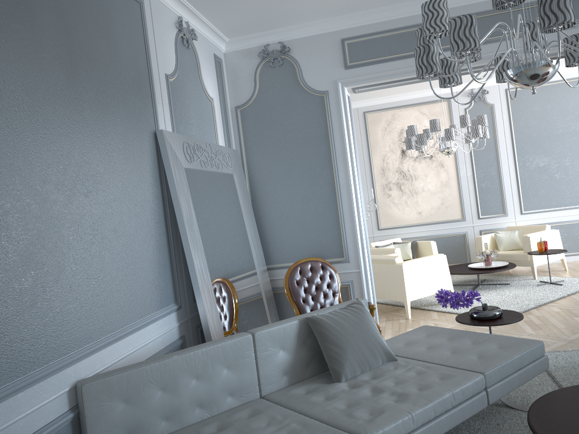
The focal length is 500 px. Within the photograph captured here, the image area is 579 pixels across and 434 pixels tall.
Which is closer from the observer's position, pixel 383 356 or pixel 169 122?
pixel 383 356

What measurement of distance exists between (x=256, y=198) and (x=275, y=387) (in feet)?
6.94

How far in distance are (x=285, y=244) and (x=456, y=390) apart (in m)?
2.28

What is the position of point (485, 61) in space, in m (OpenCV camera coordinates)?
(1.53, -1.15, 3.92)

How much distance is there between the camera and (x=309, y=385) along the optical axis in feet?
8.06

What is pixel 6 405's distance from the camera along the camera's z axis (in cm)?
164

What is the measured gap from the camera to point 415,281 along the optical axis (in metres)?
5.13

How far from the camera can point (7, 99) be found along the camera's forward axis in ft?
5.93

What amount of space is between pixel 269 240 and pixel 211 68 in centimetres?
150

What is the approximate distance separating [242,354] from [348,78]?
2.59m

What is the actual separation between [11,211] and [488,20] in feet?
11.9

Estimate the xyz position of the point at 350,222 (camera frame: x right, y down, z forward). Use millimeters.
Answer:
(505, 117, 4167)

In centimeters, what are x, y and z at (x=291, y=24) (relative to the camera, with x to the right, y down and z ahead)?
(2, -151, 412)

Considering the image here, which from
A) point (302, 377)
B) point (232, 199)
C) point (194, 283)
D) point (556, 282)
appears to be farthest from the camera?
point (556, 282)

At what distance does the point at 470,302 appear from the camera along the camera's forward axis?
3.21 metres

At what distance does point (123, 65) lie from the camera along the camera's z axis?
2.65 meters

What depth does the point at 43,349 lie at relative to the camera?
184cm

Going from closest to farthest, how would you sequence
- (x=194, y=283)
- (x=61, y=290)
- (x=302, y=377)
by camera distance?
(x=61, y=290)
(x=302, y=377)
(x=194, y=283)

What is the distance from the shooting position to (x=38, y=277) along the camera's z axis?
185 cm

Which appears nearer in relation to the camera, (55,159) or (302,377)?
(55,159)

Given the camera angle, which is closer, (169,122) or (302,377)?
(302,377)

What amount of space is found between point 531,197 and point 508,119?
118cm

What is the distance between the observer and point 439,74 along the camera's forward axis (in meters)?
2.40
